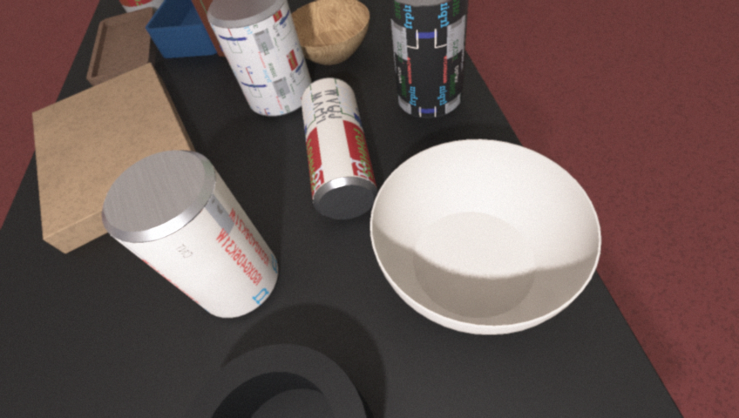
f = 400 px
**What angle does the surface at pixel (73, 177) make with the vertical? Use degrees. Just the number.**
90

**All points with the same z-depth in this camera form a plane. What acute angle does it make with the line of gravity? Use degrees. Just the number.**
54

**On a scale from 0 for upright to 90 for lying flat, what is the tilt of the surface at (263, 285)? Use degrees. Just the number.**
0

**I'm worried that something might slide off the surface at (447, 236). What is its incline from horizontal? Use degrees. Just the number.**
0

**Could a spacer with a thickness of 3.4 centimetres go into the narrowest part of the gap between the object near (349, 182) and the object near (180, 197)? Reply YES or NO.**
YES.

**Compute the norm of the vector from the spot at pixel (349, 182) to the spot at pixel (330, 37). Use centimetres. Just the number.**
27.4

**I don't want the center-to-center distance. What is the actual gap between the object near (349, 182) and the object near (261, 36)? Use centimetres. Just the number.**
2.7

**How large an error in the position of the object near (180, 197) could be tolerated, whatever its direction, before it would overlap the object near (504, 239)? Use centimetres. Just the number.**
8.2

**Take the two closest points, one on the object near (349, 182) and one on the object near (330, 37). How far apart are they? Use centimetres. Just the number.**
6.9

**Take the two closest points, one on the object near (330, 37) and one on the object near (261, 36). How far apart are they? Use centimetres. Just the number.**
0.5

